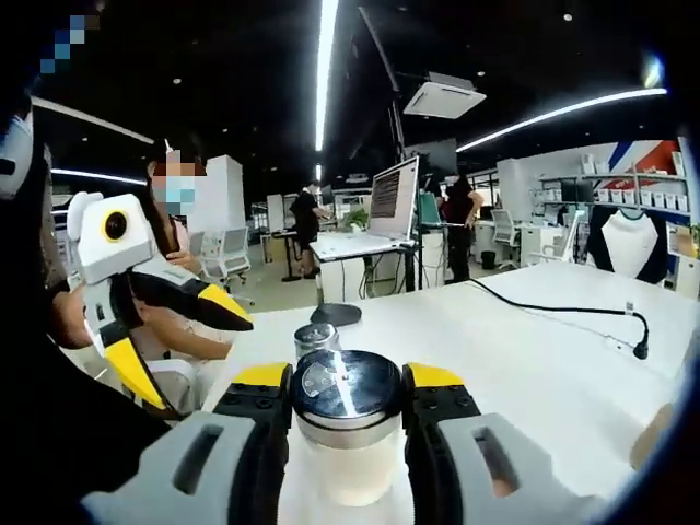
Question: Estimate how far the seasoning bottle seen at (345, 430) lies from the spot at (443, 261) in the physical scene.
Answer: 211.1cm

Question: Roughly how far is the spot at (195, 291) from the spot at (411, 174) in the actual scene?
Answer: 61.9cm

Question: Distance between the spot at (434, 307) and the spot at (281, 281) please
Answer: 367.7cm

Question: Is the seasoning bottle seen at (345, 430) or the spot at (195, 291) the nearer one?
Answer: The seasoning bottle seen at (345, 430)

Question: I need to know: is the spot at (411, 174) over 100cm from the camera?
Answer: No

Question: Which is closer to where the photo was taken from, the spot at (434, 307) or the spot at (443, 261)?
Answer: The spot at (434, 307)

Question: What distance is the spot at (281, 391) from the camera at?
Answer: 7.7cm

